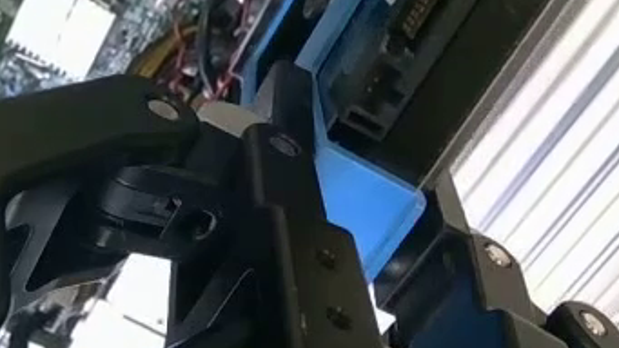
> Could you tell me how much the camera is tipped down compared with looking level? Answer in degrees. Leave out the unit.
65
